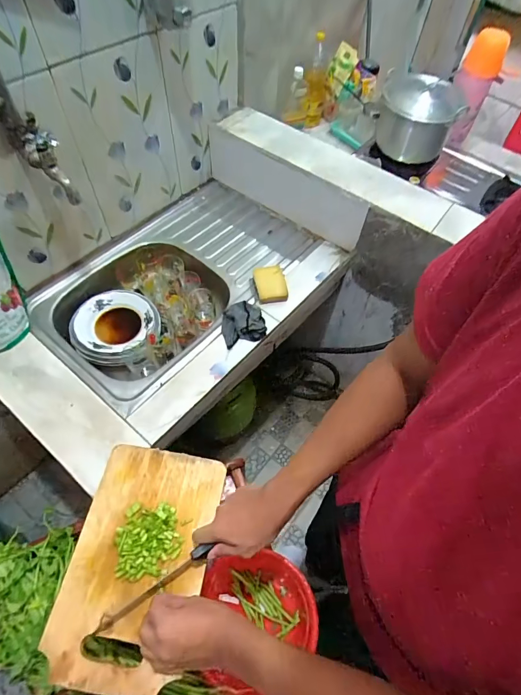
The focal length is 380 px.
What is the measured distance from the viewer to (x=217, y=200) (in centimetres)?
113.2

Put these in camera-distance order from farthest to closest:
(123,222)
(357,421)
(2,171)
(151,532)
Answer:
(123,222)
(2,171)
(151,532)
(357,421)

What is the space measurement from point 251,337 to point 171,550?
0.47m

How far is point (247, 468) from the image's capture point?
4.482 feet

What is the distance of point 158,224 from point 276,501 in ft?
2.79

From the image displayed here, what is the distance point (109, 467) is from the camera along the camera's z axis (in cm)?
58.2

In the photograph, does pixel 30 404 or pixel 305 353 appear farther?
pixel 305 353

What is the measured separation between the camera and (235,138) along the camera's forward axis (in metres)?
1.01

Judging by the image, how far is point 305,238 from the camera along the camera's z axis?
1.04 meters

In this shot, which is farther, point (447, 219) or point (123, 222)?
point (123, 222)

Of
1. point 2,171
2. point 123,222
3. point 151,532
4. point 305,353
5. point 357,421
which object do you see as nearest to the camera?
point 357,421

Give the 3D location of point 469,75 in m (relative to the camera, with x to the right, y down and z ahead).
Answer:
(0.681, -0.883, 1.255)

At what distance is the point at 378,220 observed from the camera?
34.59 inches

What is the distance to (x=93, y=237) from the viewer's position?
97.1 cm

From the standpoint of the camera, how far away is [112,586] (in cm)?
50.3

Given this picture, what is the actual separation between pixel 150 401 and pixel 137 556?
0.31 m

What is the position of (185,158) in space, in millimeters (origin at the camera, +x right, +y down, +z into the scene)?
(-204, -512, 1064)

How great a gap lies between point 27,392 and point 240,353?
0.44 metres

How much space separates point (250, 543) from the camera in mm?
466

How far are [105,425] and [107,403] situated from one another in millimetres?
46

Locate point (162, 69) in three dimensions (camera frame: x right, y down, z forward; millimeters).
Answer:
(-213, -601, 855)

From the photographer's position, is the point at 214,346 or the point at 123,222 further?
the point at 123,222

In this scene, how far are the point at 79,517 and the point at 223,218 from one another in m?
1.09
